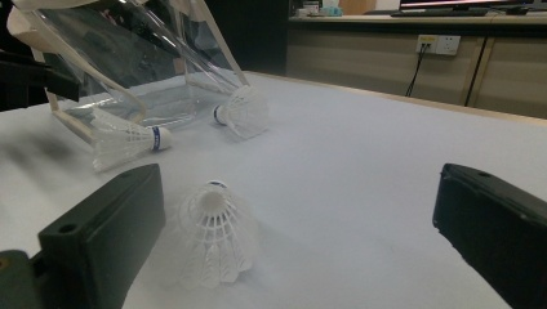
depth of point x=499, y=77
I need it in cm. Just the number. 120.3
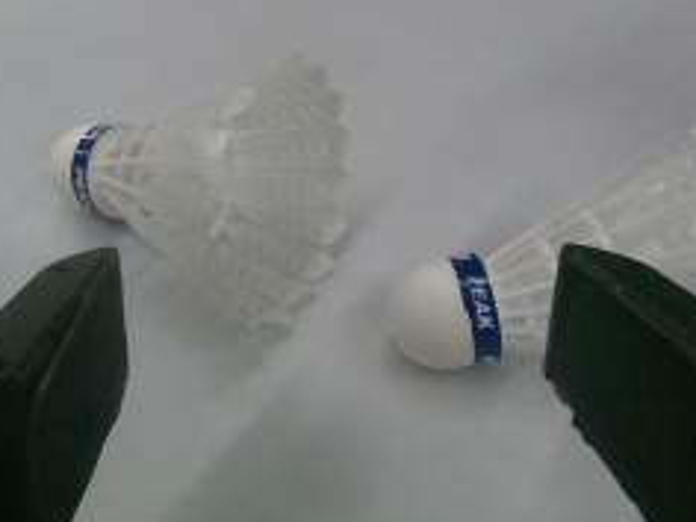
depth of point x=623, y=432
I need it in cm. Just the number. 8.5
